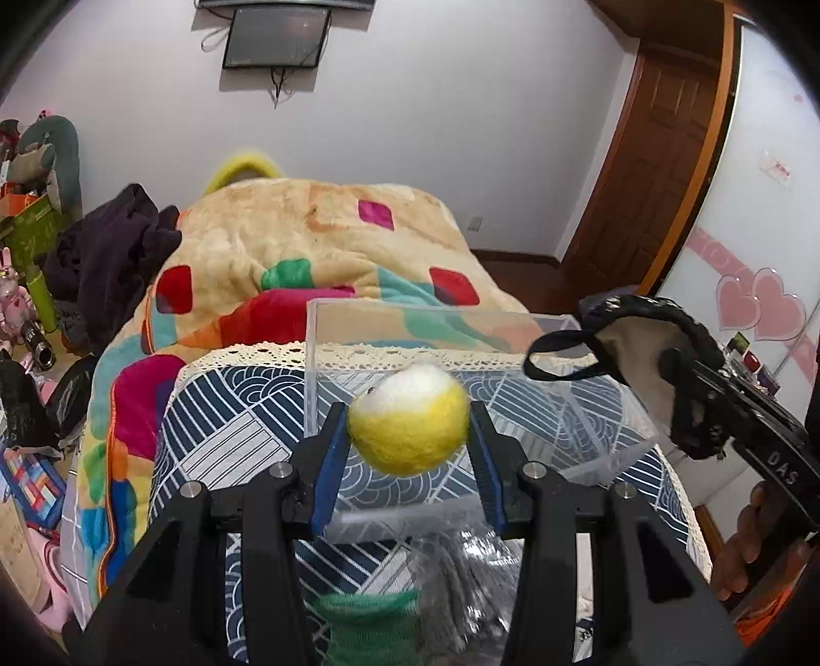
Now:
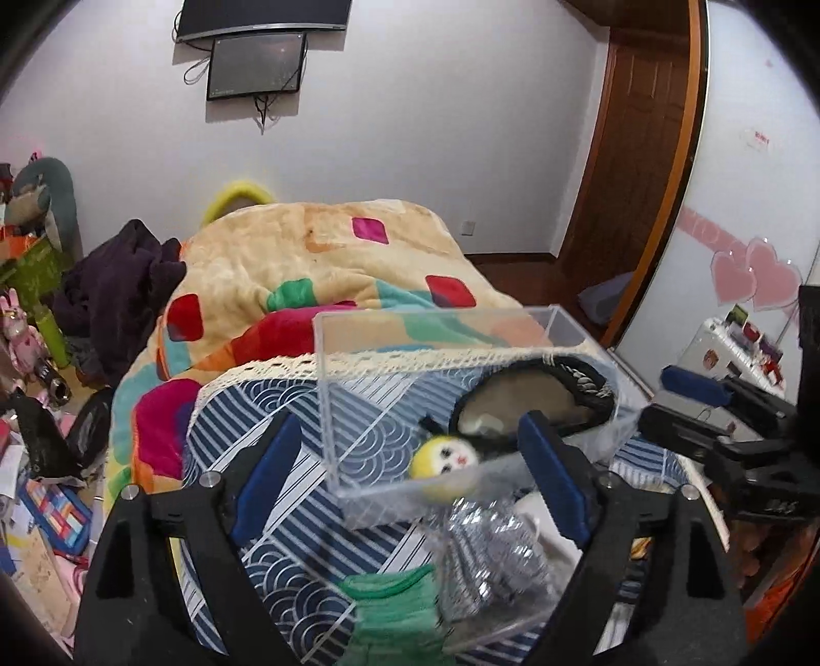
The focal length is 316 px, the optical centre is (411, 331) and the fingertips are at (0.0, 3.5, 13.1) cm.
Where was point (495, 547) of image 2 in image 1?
[490, 583]
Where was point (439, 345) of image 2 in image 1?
[440, 344]
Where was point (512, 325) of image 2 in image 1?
[517, 329]
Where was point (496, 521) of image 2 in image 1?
[491, 554]
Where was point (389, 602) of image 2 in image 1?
[367, 626]
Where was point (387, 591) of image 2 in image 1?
[365, 614]
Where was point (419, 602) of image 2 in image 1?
[399, 630]
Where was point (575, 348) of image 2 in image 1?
[580, 360]
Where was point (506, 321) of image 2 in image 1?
[510, 325]
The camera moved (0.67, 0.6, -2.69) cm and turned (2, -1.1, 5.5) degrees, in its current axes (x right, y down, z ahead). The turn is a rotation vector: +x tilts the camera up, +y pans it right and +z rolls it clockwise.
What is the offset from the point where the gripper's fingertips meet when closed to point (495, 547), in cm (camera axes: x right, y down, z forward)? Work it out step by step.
Match in image 1: (490, 583)
Lens distortion: too large to triangulate
Depth ≈ 13.7 cm
Right of the camera ≈ 4.5 cm
Down from the camera ≈ 11.7 cm
From the fingertips = (right, down, depth) - fingertips = (4.5, 11.7, 13.7) - (0.0, 3.5, 13.1) = (4.5, 8.2, 0.6) cm
Would the fingertips close on that exact spot? no
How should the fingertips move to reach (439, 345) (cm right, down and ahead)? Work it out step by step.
Match in image 1: (440, 344)
Lens distortion: small
Without the rotation = (440, 344) rotated by (-2, 1.1, -5.5) degrees = (448, 352)
Disparity in x = 448 - 439 = 9 px, too small to triangulate
Depth ≈ 34.3 cm
Right of the camera = (x - centre x) × depth / focal length = (439 - 411) × 34.3 / 316 = 3.0 cm
Down from the camera = (y - centre y) × depth / focal length = (345 - 331) × 34.3 / 316 = 1.5 cm
From the fingertips = (right, down, depth) - fingertips = (3.0, 1.5, 34.3) - (0.0, 3.5, 13.1) = (3.0, -2.0, 21.2) cm
Would the fingertips close on that exact spot? no
